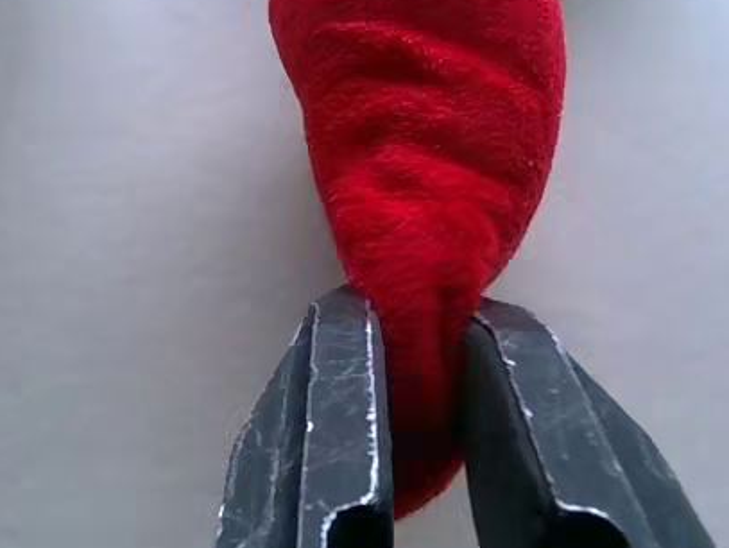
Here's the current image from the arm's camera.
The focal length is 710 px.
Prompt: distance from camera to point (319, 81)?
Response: 0.102 m

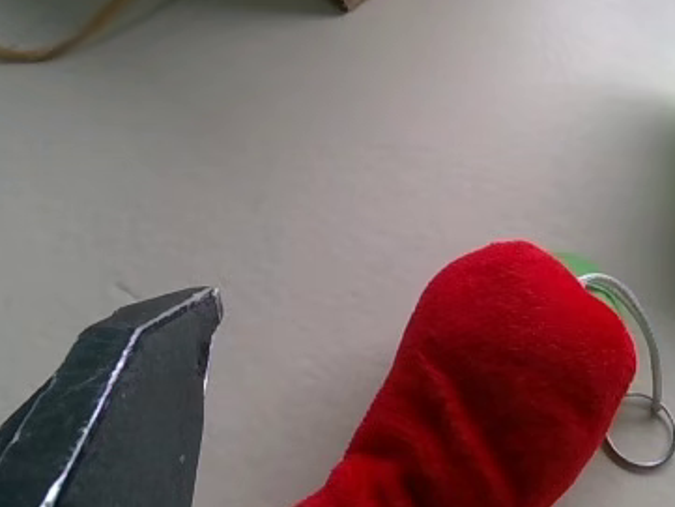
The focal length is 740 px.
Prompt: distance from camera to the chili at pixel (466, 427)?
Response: 0.134 m

